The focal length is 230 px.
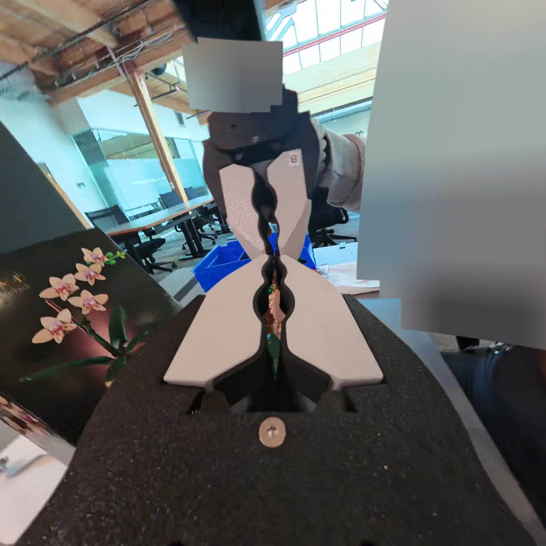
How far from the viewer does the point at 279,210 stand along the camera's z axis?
0.160m

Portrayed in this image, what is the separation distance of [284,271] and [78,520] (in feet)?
0.303

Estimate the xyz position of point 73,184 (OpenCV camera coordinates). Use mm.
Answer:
(-3944, -1740, 4529)

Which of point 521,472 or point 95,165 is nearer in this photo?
point 521,472

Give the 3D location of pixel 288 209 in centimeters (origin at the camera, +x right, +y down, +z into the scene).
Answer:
(1.1, -4.4, 15.9)

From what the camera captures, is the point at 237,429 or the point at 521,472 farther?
the point at 521,472

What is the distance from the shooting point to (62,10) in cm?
279.2

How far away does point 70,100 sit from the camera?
4205mm

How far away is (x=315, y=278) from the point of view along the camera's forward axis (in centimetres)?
10.5

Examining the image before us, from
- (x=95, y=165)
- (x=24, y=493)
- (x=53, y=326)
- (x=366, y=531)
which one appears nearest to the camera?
(x=366, y=531)

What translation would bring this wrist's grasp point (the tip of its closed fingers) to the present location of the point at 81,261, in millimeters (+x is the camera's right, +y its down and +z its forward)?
(-240, -6, 143)

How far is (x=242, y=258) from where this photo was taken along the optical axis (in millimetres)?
648

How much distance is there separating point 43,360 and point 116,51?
17.863ft

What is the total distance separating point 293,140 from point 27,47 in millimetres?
6030

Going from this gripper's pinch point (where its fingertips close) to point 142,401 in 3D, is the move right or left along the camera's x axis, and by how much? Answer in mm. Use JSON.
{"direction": "left", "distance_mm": 34}

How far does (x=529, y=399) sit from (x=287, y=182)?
1.336 feet

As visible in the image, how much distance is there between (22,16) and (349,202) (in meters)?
5.405

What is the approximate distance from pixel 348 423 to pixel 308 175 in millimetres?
150

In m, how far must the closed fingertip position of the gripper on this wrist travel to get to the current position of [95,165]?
6.329

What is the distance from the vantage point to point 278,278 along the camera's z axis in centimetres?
12.2

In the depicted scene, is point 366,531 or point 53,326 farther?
point 53,326

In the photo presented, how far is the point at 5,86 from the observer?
11.157 ft

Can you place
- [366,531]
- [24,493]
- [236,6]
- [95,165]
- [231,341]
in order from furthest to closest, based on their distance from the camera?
[95,165]
[24,493]
[236,6]
[231,341]
[366,531]

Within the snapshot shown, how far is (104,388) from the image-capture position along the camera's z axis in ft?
0.784

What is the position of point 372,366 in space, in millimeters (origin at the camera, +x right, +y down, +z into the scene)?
(29, 27, 67)

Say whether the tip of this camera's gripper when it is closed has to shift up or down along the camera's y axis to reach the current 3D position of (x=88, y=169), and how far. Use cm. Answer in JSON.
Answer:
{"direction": "up", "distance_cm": 216.0}

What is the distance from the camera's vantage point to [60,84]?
3.983 meters
